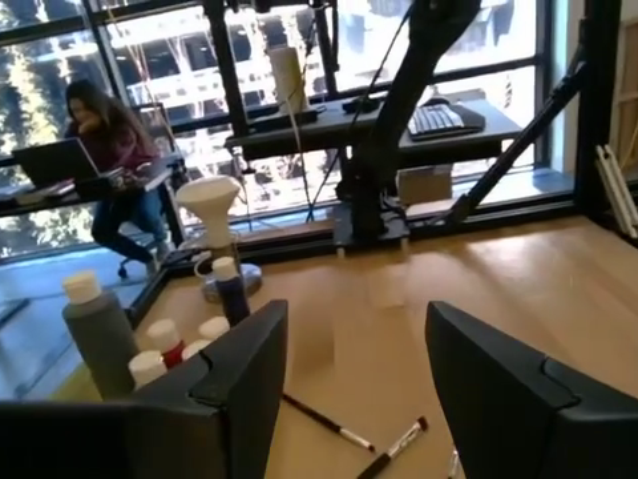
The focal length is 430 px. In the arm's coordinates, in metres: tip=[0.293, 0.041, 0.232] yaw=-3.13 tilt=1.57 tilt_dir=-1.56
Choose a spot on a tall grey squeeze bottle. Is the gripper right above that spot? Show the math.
Tall grey squeeze bottle: at (95, 314)
Spot straight below the gripper: below the image
Error right in the image ~ -0.233 m
Error up in the image ~ 0.246 m
Image right, in the arm's axes = (cos(yaw), sin(yaw)) = (cos(-3.13), sin(-3.13)) = (-1.000, -0.012)
Image up, in the arm's axes = (-sin(yaw), cos(yaw)) = (0.012, -1.000)
Move = error right * image right + error up * image up = -0.233 * (-1.000, -0.012) + 0.246 * (0.012, -1.000) = (0.236, -0.243) m
Goal = tip + move = (0.293, 0.041) + (0.236, -0.243) = (0.529, -0.202) m
Length of the move = sqrt(0.236**2 + (-0.243)**2) = 0.339 m
Lined up (within 0.02 m)? 0.339 >= 0.02, so no
